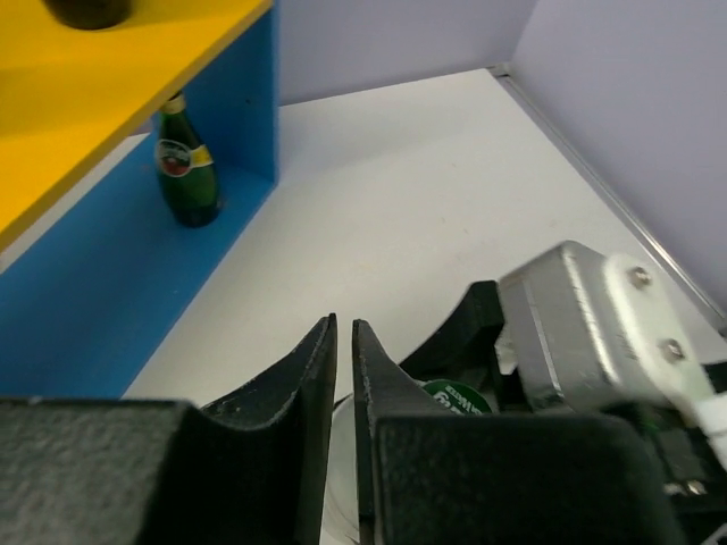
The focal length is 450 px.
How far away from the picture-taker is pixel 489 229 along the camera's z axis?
670 mm

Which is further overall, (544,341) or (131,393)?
(131,393)

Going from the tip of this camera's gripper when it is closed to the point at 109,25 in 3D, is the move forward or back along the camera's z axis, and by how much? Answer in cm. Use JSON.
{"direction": "forward", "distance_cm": 20.0}

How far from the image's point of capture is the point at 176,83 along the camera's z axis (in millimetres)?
339

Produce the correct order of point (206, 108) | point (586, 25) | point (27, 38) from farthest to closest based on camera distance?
point (586, 25) → point (206, 108) → point (27, 38)

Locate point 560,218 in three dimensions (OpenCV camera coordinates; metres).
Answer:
(0.317, -0.091, 0.706)

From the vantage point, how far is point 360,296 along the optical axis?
579 mm

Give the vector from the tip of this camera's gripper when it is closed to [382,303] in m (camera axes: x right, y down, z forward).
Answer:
(0.032, 0.019, 0.429)

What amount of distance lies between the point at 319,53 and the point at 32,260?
494 millimetres

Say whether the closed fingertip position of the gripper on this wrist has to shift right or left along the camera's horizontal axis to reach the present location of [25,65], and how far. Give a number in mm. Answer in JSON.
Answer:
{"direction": "left", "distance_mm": 236}

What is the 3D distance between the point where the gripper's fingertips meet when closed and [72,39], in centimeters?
34.9

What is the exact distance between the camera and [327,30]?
665mm

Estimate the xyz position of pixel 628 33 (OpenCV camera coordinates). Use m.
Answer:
(0.423, -0.383, 0.696)

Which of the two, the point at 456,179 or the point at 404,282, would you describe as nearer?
the point at 404,282

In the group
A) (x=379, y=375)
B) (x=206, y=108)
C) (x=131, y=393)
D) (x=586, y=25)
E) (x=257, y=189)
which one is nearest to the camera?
(x=379, y=375)

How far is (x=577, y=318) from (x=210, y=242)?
0.53 meters

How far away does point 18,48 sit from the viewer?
0.32 meters

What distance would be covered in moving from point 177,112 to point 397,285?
0.33 m

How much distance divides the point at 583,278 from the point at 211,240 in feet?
1.75

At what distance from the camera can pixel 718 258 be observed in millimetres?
684

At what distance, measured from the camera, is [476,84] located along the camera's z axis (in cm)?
84.7

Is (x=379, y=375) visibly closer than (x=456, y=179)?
Yes

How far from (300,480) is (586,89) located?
895 millimetres

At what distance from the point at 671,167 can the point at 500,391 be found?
27.62 inches

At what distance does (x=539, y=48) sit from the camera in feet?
2.78

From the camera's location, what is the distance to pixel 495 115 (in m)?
0.81

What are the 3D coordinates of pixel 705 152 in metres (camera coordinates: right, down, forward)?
(0.511, -0.182, 0.652)
